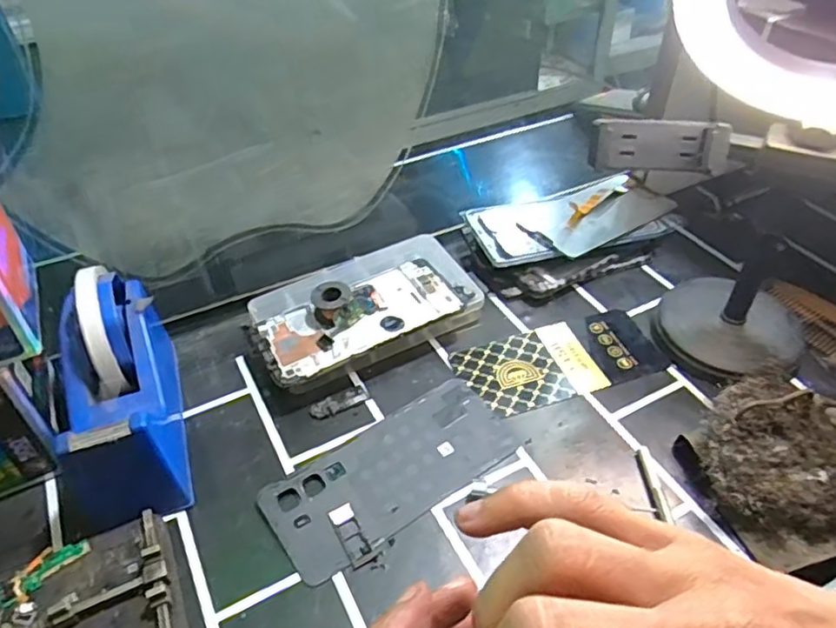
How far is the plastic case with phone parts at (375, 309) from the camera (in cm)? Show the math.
Edges: (256, 352), (463, 267)
True size ≈ 17.9 cm
Size in the image = sqrt((463 - 256)^2 + (352 - 267)^2) = 224 px
Focal length ≈ 620 px
Distance from the camera = focal length * true size / size in the image = 620 * 17.9 / 224 = 49.5 cm
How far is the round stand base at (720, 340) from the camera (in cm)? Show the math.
Edges: (657, 305), (801, 356)
True size ≈ 11.8 cm
Size in the image = sqrt((801 - 657)^2 + (356 - 305)^2) = 153 px
Distance from the camera = focal length * true size / size in the image = 620 * 11.8 / 153 = 47.8 cm
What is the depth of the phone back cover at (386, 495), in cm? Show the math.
Edges: (282, 545), (500, 418)
True size ≈ 16.5 cm
Size in the image = sqrt((500 - 282)^2 + (545 - 418)^2) = 252 px
Distance from the camera = focal length * true size / size in the image = 620 * 16.5 / 252 = 40.6 cm
